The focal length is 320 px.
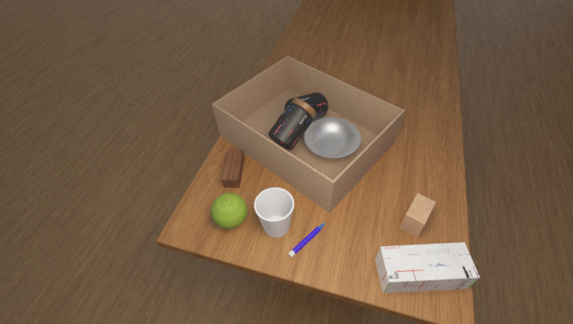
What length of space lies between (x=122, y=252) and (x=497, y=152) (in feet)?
6.148

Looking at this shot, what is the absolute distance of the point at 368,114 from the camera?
897mm

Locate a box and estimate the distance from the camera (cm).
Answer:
(417, 214), 68.1 cm

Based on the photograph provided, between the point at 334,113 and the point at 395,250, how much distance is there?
19.02 inches

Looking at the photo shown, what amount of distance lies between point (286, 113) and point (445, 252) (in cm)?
44.5

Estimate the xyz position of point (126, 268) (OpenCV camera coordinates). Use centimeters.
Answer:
(-66.4, 44.3, 132.8)

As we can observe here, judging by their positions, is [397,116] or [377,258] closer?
[377,258]

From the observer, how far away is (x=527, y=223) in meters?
1.400

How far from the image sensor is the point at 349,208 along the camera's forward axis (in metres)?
0.769

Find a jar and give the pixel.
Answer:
(292, 123)

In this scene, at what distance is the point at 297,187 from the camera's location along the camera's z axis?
79.6 centimetres

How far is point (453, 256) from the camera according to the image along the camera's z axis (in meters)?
0.620

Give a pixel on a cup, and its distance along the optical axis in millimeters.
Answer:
[274,210], 744 millimeters

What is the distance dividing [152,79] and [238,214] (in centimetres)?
183.6

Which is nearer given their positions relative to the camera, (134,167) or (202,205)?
(202,205)

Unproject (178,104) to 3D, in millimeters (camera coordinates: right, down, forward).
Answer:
(-679, -357, 2010)

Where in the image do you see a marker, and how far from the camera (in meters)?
[305, 240], 0.705 meters

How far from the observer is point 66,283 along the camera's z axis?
51.04 inches

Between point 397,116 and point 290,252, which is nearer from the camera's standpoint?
point 290,252

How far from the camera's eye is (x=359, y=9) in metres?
1.434

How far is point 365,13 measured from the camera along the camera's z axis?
1.412 metres
